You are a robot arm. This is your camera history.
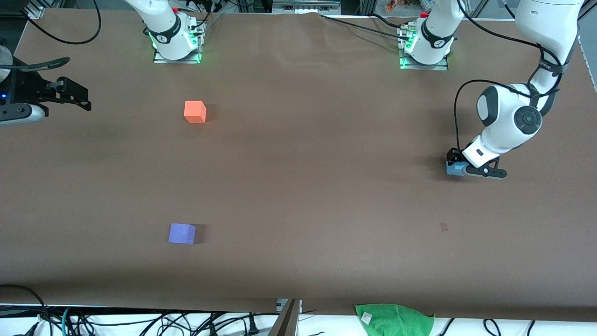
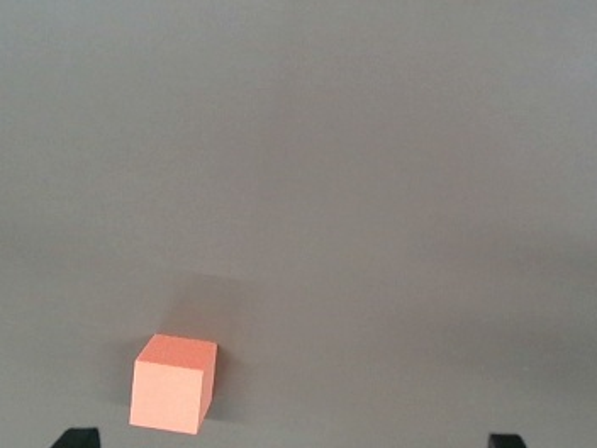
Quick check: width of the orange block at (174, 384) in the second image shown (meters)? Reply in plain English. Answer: For the orange block at (174, 384) in the second image shown, the width is 0.069 m.
